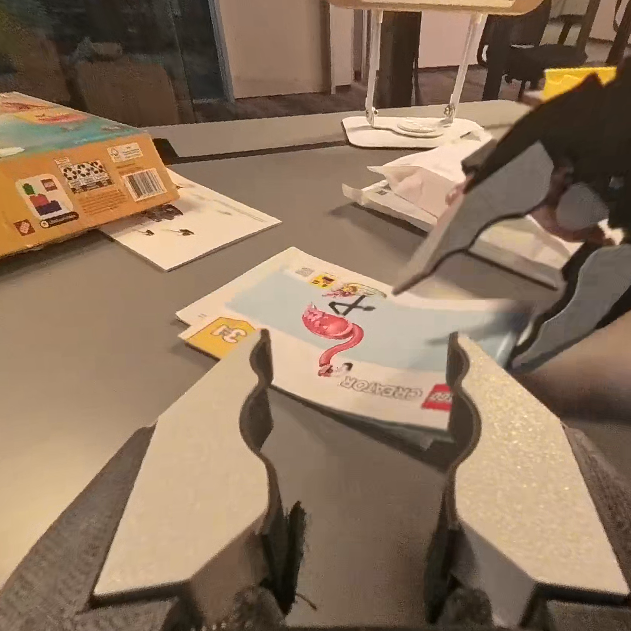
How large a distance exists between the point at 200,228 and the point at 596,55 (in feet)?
15.054

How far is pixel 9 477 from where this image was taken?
206mm

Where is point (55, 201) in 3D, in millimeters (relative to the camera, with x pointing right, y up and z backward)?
(-202, 84, -379)

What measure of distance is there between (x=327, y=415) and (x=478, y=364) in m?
0.131

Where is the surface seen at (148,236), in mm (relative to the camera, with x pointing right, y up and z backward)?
(-144, 64, -406)

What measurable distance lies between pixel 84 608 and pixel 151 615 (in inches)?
0.40

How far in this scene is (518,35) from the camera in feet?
9.041

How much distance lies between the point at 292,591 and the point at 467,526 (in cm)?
12.2

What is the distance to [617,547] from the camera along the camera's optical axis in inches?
2.23

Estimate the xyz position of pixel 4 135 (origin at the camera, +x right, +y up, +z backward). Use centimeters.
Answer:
(-25.4, 14.3, -41.2)

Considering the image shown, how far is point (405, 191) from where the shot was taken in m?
0.418

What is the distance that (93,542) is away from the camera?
67 mm

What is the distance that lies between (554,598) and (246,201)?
460mm

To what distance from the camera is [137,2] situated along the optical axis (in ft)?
12.338

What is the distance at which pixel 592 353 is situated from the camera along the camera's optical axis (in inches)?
10.17

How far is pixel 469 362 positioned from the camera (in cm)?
11.0

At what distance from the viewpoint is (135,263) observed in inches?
14.61
